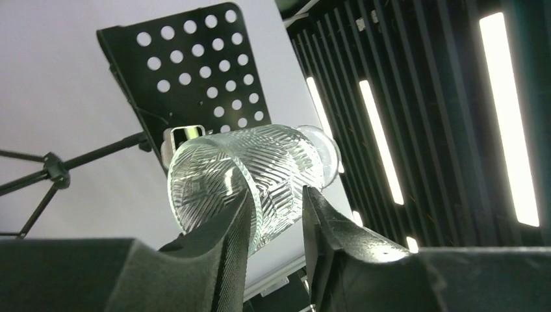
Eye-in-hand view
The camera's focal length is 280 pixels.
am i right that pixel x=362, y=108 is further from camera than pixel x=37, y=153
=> yes
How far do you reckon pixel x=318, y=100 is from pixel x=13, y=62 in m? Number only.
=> 2.73
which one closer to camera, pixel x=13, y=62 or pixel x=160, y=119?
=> pixel x=160, y=119
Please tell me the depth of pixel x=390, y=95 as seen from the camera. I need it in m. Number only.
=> 2.11
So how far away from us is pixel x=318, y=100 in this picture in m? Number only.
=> 3.15
